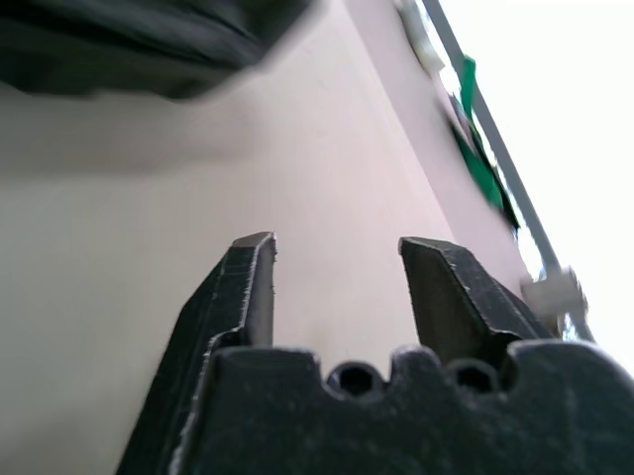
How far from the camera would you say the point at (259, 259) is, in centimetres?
8.6 cm
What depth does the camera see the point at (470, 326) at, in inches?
2.6 in
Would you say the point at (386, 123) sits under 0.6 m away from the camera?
yep
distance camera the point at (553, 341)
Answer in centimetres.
6.4 cm
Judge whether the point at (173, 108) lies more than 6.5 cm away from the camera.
yep
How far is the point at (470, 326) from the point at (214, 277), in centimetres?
4.8 cm
